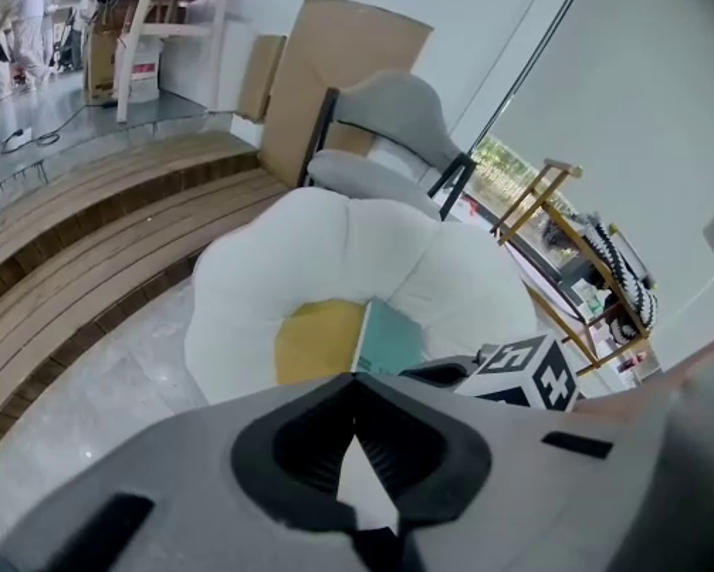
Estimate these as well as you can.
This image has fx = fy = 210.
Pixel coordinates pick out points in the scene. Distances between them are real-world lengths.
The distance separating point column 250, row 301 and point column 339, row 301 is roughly 22.4 centimeters.
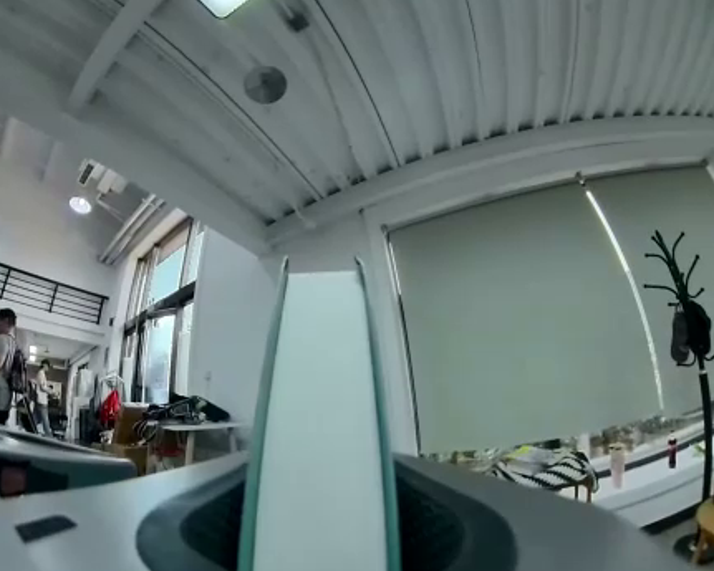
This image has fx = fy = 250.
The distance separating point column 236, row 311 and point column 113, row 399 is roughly 354.3 centimeters.
